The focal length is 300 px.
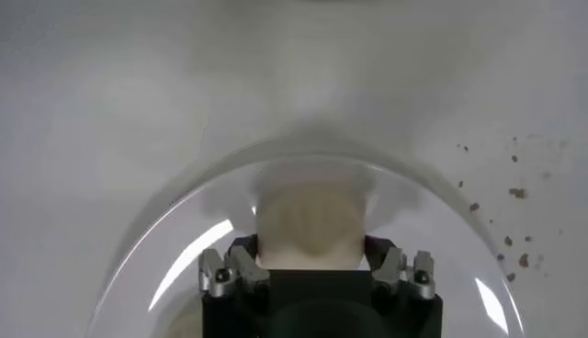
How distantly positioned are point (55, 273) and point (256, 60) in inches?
9.15

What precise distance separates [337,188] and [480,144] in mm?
133

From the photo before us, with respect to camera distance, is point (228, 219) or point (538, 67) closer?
point (228, 219)

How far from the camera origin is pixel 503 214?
25.1 centimetres

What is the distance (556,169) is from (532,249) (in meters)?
0.072

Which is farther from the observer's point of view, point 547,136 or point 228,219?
point 547,136

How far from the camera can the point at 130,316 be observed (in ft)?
0.724

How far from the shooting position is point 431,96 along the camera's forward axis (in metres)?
0.258

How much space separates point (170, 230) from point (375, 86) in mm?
201

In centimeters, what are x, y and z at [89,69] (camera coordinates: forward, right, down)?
(24.8, -17.3, -8.4)

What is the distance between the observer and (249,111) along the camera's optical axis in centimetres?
25.0

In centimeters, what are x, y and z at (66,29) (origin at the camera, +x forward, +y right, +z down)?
(25.1, -19.4, -11.8)

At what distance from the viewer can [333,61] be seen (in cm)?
25.7

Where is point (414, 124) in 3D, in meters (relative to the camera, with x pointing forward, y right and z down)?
(0.255, 0.100, -0.039)

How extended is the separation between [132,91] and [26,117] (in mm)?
87

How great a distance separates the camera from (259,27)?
25.6 centimetres

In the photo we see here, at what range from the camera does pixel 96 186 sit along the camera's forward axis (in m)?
0.239

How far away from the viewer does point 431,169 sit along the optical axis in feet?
0.827

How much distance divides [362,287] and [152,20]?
265 millimetres

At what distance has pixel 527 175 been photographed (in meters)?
0.256
